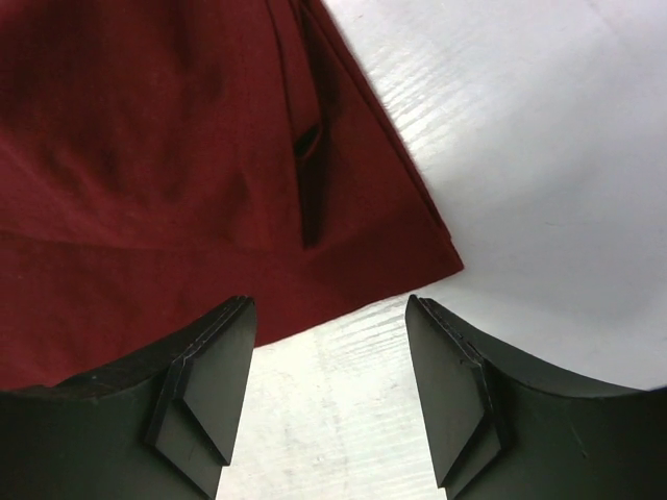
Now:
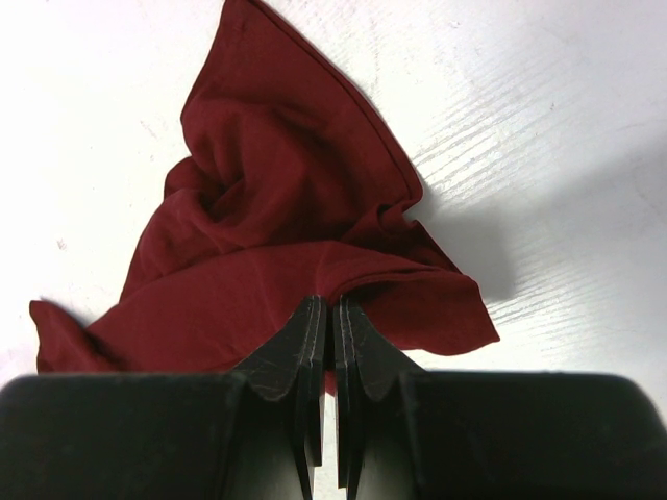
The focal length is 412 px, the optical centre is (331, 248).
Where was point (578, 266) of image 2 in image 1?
[509, 127]
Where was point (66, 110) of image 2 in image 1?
out of view
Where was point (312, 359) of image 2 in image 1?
on the gripper
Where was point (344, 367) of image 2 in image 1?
on the gripper
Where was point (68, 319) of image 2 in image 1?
out of view
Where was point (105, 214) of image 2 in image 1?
out of view
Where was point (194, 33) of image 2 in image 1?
out of view
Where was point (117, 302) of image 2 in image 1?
out of view
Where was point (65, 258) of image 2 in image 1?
out of view
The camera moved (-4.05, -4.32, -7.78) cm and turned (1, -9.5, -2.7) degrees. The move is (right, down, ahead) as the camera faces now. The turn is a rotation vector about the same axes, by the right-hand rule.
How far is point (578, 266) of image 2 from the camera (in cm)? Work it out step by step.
Match in image 1: (509, 127)
Lens distortion: small
Corrected for the turn = (509, 127) rotated by (-1, 9.5, 2.7) degrees = (602, 135)
Parallax in y = 135 - 266 = -131 px
Pixels from centre = 135 - 248 = -113 px
Depth = (focal length * move down - pixels from centre * move ahead) / parallax = (412 * (-4.32) - (-113) * (-7.78)) / (-131) = (-1779.84 - 879.14) / (-131) = -2658.98 / (-131) = 20.3 cm
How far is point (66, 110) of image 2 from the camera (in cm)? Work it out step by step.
Match in image 1: out of view, so can't triangulate
Depth: about 38.1 cm
